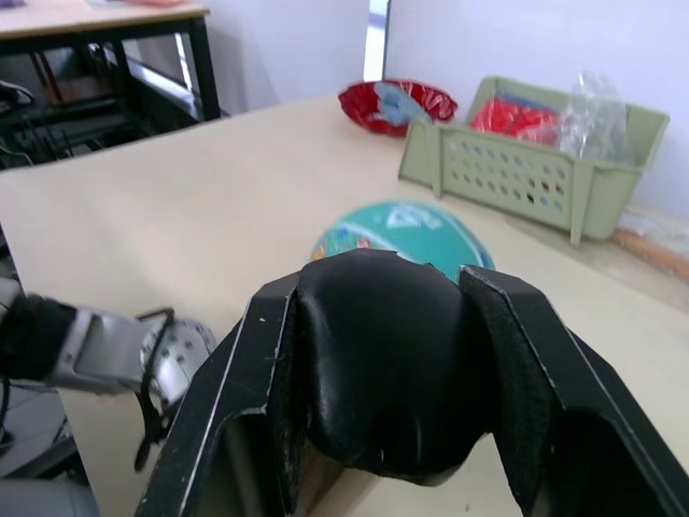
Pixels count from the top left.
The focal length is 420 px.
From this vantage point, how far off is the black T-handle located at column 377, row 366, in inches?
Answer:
2.7 inches
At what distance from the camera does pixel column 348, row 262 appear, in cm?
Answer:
8.5 centimeters
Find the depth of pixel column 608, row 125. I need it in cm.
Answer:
54.5 centimeters
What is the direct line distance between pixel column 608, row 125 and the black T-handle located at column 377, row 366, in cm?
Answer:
61.4 centimeters
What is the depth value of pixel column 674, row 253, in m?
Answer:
0.529 meters
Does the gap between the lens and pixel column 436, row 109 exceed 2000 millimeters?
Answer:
No
